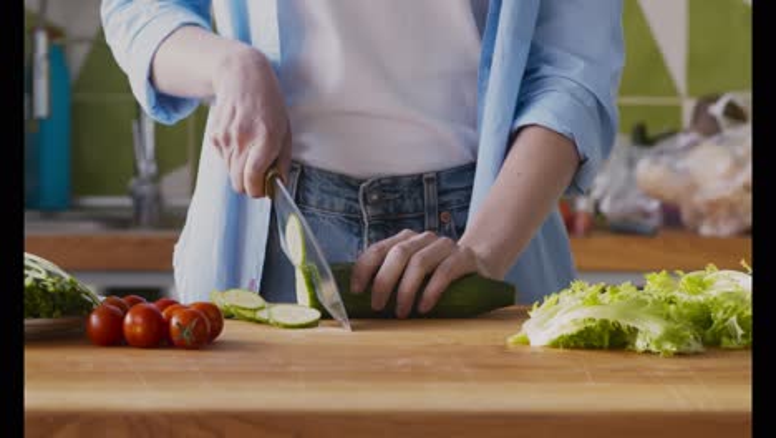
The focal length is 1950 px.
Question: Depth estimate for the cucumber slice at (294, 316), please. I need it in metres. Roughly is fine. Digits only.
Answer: 1.78

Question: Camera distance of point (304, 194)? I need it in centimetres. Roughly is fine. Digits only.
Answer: 200

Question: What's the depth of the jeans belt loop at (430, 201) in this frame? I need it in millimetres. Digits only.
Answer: 1998

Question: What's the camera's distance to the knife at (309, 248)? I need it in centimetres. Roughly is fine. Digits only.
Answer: 182

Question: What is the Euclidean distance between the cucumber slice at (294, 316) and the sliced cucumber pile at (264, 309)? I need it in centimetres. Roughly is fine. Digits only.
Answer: 4

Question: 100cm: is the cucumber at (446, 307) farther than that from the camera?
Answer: yes

